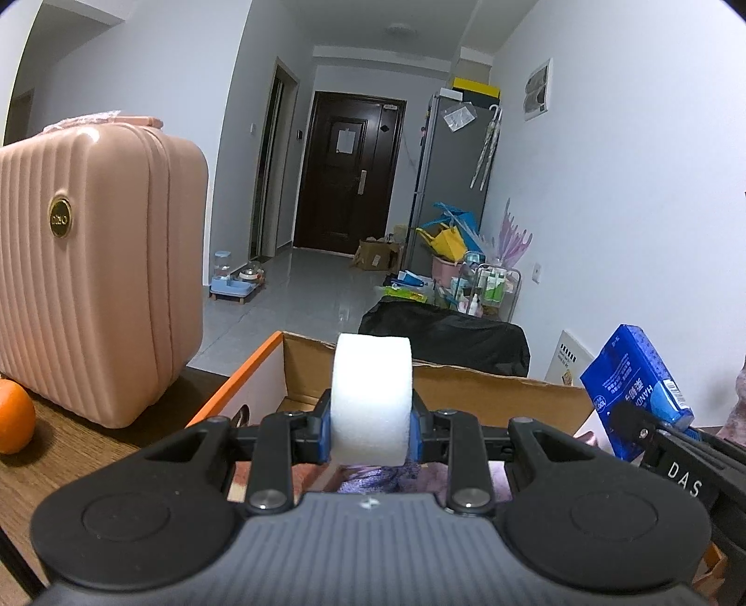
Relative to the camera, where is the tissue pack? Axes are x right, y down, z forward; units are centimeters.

15.3, 4.1, 15.8

